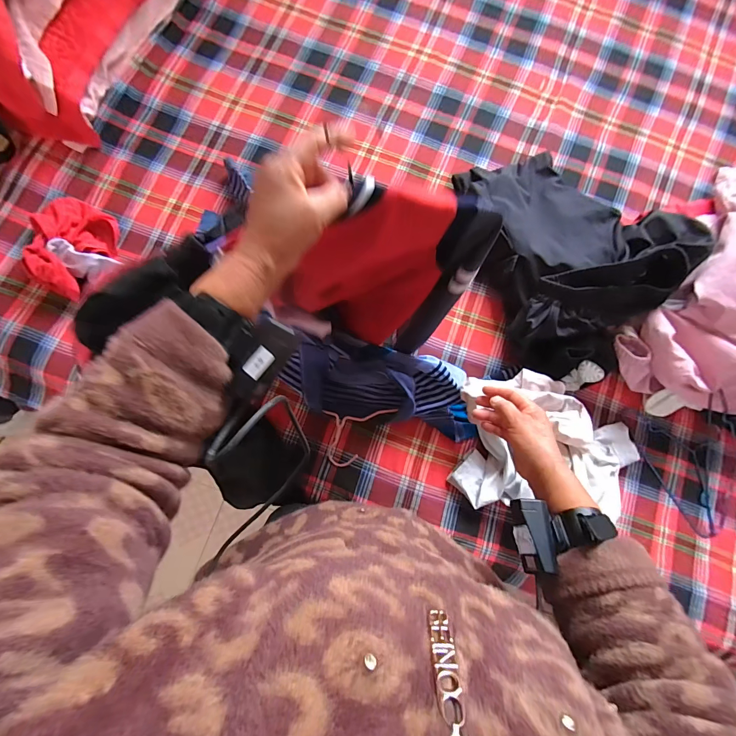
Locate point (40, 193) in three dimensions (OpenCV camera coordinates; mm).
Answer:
(-663, -353, 704)

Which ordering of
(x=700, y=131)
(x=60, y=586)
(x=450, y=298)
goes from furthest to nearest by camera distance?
(x=700, y=131) → (x=450, y=298) → (x=60, y=586)

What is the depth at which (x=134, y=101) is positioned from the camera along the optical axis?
0.75 metres

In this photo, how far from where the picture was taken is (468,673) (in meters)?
0.19

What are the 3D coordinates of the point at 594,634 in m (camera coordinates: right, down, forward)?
(0.194, 0.228, 0.298)

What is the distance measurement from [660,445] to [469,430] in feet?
1.30

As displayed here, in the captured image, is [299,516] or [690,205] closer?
[299,516]

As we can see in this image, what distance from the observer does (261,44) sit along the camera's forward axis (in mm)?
796

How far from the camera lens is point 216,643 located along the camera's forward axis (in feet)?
0.53

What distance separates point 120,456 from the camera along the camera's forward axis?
230 mm

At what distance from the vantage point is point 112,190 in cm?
72.4

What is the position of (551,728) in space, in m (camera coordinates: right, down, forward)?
(0.085, 0.167, 0.161)

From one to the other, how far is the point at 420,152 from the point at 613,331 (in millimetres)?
556

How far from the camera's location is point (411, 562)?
0.26 meters

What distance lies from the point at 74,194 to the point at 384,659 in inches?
37.23

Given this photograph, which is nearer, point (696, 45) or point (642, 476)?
point (642, 476)

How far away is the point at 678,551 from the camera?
67.0cm

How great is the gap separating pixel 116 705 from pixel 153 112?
99.5 centimetres

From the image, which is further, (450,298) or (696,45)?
(696,45)

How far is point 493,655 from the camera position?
200mm

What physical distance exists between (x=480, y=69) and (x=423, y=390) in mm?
768

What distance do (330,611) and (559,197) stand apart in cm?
82.9

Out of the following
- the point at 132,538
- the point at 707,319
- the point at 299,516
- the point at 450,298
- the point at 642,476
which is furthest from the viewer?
the point at 642,476
